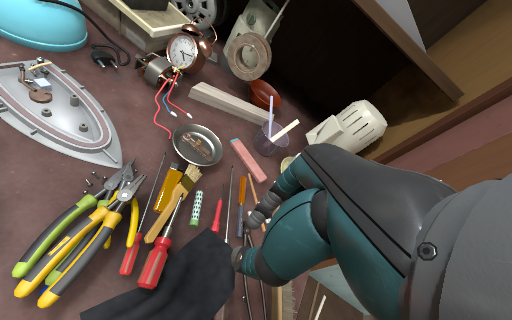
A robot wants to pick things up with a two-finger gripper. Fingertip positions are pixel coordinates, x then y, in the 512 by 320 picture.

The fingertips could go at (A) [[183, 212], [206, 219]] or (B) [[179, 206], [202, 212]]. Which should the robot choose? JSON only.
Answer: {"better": "A", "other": "blocked"}

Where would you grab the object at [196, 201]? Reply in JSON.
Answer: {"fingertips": [[189, 236], [199, 185]]}

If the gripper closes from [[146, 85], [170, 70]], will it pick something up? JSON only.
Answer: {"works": true}

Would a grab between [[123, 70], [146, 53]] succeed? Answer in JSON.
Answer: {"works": false, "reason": "slips"}

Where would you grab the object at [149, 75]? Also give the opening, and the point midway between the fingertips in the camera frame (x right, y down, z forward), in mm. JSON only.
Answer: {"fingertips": [[130, 68], [180, 89]], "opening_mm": 90, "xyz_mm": [-190, -154, 400]}

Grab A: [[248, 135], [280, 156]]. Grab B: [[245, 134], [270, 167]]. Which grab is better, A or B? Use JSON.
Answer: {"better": "A", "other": "slips"}

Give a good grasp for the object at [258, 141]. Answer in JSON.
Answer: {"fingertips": [[250, 129], [274, 160]]}

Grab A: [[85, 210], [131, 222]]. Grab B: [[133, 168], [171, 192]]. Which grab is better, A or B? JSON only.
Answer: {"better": "A", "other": "slips"}

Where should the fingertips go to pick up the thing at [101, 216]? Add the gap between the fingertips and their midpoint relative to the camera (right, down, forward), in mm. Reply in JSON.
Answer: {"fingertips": [[76, 217], [123, 247]], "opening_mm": 58, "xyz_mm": [-172, 81, 232]}

